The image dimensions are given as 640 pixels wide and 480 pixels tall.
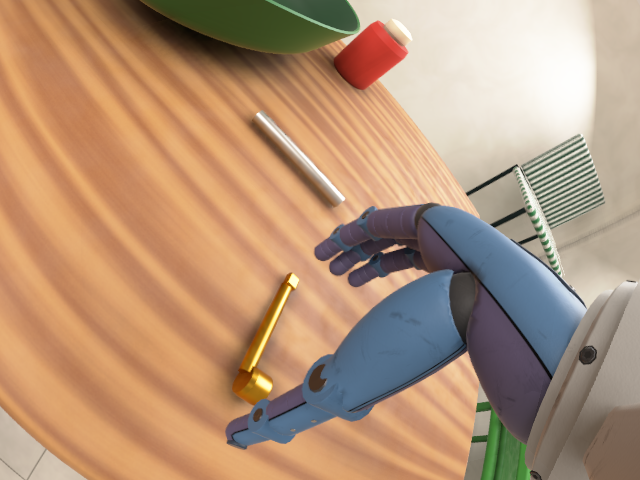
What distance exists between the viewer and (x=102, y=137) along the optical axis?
7.75 inches

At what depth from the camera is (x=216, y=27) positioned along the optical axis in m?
0.257

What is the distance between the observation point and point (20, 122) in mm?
145

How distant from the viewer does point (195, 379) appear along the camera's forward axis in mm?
184

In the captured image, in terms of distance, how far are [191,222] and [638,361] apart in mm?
259

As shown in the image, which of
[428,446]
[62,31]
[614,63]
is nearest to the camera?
[62,31]

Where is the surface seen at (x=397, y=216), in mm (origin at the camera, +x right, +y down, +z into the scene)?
(39, -12, 149)

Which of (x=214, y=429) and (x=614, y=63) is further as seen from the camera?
(x=614, y=63)

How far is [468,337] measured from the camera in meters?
0.073

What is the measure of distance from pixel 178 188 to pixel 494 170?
8.450ft

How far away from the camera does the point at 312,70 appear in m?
0.480

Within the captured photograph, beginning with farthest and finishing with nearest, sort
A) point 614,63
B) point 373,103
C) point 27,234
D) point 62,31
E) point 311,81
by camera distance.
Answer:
point 614,63 > point 373,103 > point 311,81 > point 62,31 > point 27,234

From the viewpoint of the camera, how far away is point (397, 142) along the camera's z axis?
0.592 metres

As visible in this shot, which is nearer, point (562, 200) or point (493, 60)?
point (493, 60)

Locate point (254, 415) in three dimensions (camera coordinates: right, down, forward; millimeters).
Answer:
(-29, 77, 116)

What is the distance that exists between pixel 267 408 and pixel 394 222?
107mm

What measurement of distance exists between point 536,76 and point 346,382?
2.504 m

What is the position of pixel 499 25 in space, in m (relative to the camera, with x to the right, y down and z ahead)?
(1.257, -1.502, 1.493)

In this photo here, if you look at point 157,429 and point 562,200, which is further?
point 562,200

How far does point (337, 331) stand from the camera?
28.9 cm

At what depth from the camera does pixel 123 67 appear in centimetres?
22.9

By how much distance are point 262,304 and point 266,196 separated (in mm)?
109

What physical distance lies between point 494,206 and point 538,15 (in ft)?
5.465
